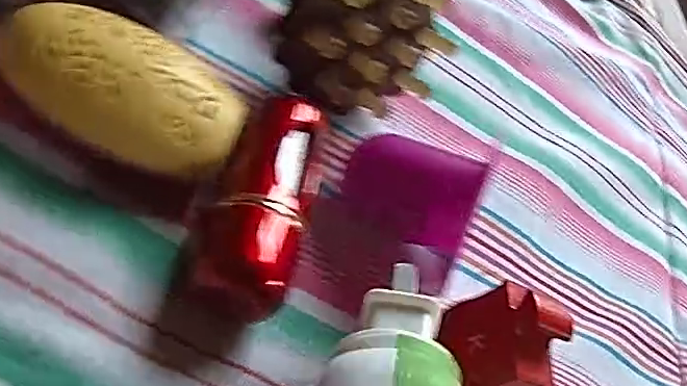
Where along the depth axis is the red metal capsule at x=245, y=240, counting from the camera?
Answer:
16.1 centimeters.
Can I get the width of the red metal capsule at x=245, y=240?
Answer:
2.5 centimeters.
